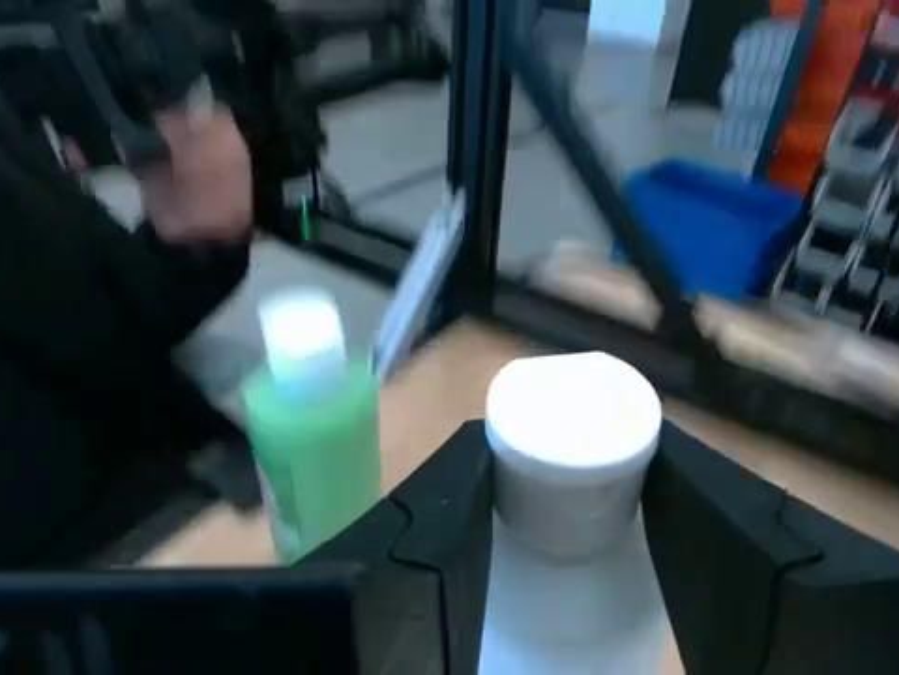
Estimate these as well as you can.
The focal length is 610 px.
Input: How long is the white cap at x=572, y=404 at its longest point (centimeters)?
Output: Around 3.2 centimeters long.
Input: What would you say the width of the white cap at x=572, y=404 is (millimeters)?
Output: Approximately 22 millimeters.
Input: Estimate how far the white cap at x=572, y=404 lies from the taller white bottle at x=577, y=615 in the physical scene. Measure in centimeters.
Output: My estimate is 3.4 centimeters.
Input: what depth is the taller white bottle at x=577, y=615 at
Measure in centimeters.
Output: Approximately 9.6 centimeters.
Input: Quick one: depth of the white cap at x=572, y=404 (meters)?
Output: That's 0.093 meters.
